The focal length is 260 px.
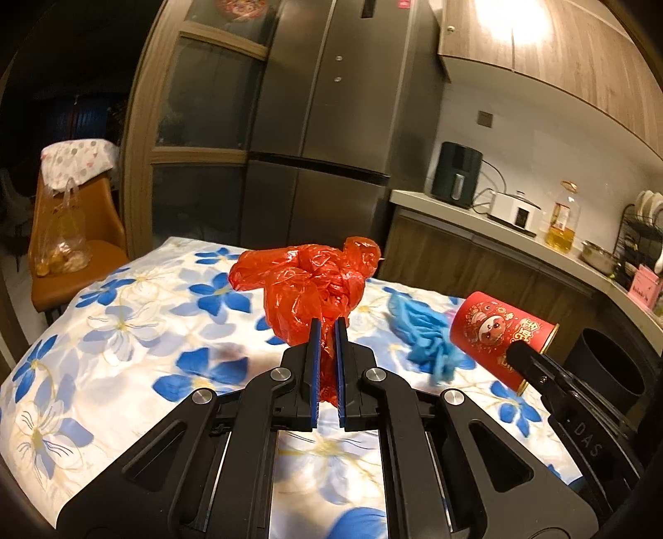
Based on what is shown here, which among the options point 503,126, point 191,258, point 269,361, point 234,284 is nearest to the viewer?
point 234,284

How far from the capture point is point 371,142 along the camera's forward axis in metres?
0.784

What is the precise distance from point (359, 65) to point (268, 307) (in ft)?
3.113

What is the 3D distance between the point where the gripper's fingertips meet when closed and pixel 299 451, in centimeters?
11.8

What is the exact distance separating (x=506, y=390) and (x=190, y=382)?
0.373 m

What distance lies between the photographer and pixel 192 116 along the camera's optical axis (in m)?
0.864

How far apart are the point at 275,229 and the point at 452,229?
2.445ft

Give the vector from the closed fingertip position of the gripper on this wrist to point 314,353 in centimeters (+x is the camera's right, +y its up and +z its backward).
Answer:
(-0.5, 0.1, 4.0)

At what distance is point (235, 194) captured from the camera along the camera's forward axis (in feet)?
4.051

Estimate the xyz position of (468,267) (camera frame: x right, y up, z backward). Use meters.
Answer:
(0.512, -0.014, -0.826)

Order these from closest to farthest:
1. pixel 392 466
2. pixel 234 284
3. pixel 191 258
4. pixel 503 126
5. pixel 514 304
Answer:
pixel 392 466 → pixel 234 284 → pixel 191 258 → pixel 514 304 → pixel 503 126

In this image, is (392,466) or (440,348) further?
(440,348)

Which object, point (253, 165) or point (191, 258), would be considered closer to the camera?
point (191, 258)

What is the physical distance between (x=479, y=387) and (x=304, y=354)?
276 mm

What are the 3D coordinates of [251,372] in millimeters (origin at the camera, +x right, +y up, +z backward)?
(-75, -106, -222)

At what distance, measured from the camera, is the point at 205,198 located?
3.593 ft

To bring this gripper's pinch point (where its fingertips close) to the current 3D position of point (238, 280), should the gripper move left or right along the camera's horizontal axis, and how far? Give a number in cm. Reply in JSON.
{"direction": "left", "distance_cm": 6.5}

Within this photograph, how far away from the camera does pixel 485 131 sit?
3.479ft

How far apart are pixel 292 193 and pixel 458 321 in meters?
0.930

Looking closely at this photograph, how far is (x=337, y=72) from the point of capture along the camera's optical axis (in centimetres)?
75.9

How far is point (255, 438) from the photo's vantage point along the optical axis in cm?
5.0

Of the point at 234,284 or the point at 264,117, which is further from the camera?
the point at 264,117

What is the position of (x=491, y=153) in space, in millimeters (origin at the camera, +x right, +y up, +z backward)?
(894, 605, -1078)

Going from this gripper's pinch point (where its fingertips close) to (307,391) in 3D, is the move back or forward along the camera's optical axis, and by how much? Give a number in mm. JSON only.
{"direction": "back", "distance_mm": 58}

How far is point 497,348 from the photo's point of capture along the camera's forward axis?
144mm

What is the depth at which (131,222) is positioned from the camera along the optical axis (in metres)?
0.786

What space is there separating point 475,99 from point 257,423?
5.343 feet
